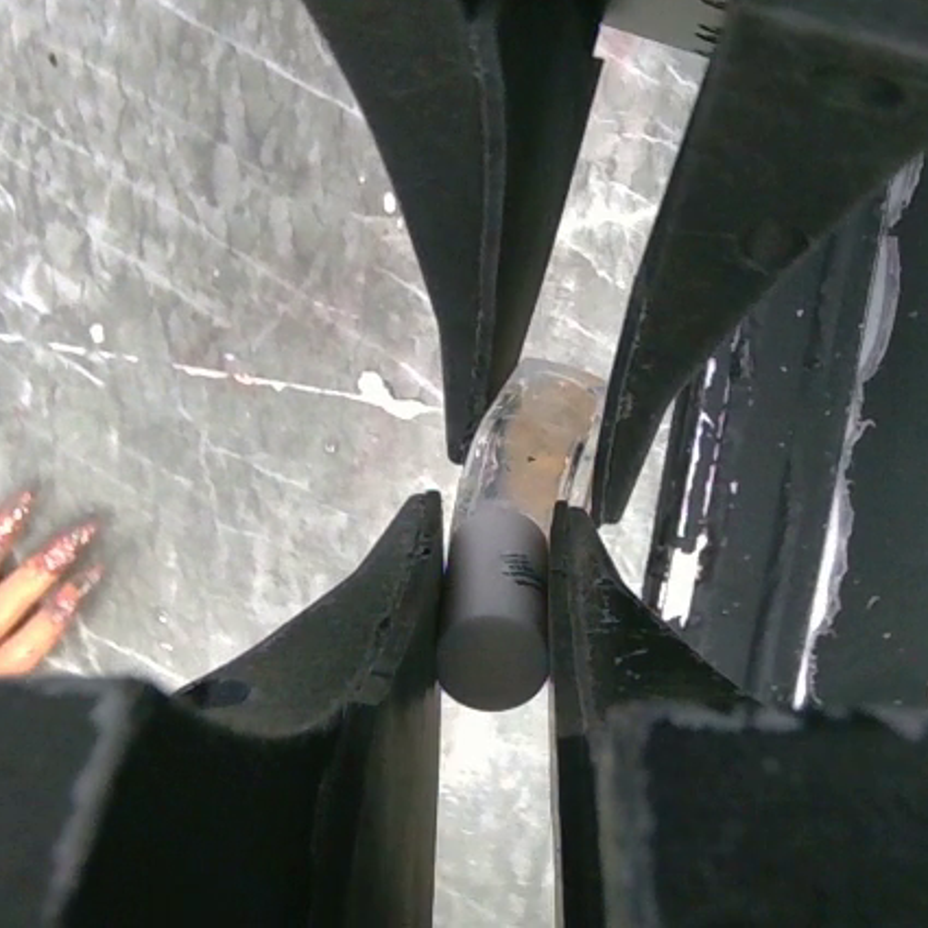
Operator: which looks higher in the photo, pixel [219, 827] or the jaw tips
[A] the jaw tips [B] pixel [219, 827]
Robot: A
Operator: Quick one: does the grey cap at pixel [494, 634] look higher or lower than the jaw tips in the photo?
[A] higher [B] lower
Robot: B
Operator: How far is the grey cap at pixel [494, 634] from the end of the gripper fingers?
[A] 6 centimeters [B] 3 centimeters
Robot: B
